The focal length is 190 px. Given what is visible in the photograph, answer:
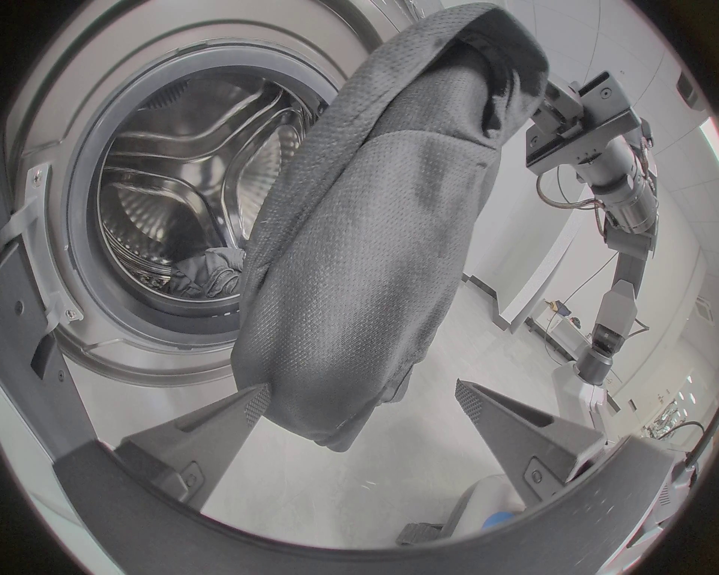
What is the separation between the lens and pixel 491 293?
2.211 metres

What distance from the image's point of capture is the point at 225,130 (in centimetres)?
26.9

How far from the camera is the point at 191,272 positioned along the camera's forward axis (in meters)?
0.282

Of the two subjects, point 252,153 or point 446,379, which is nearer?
point 252,153

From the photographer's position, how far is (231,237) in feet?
1.436

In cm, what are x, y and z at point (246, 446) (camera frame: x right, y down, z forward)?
(-26.3, 37.6, 33.6)

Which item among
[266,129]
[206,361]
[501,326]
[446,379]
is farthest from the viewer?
[501,326]

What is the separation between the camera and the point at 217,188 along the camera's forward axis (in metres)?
0.337

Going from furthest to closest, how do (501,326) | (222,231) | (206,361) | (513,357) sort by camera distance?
(501,326), (513,357), (222,231), (206,361)

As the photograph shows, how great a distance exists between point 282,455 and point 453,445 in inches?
22.13

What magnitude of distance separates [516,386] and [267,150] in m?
1.639

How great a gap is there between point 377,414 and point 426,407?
0.710 ft

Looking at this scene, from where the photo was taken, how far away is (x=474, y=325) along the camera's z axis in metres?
1.370

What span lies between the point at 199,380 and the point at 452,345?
1159 millimetres

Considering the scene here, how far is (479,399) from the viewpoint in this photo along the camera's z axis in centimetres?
7.3

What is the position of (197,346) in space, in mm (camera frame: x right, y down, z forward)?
(-204, 75, 197)

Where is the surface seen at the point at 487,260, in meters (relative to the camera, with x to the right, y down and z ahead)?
(1.580, -0.322, 2.129)

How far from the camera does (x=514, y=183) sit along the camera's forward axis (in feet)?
5.426

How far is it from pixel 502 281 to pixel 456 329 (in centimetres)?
146.1

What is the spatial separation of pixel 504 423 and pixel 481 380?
1111mm

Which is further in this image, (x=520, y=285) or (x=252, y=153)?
(x=520, y=285)

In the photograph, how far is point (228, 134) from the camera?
277mm

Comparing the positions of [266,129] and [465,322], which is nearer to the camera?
[266,129]
